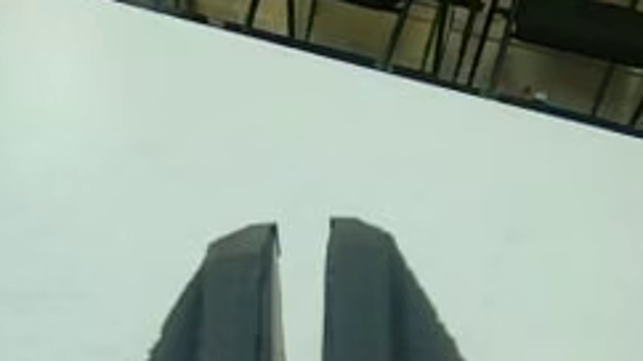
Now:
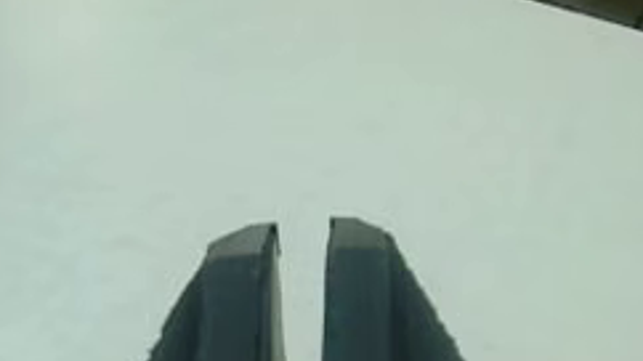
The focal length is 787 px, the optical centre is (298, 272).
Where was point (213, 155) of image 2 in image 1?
[188, 257]
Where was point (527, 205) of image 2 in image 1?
[488, 296]
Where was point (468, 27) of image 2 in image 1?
[427, 124]
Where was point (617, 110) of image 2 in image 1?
[570, 199]
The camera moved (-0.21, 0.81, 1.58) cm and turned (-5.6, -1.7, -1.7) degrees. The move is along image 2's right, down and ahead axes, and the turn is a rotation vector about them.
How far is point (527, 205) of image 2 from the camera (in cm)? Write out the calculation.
In image 1: (488, 296)
Lens distortion: small
Without the rotation = (488, 296) rotated by (5.6, 1.7, 1.7) degrees = (514, 225)
Parallax in y = 225 - 205 = 20 px
Pixels from centre = 225 - 272 = -47 px
Depth = (focal length × move down - pixels from centre × move ahead) / parallax = (787 × 0.81 - (-47) × 1.58) / 20 = (637.47 - (-74.26)) / 20 = 711.73 / 20 = 35.6 cm
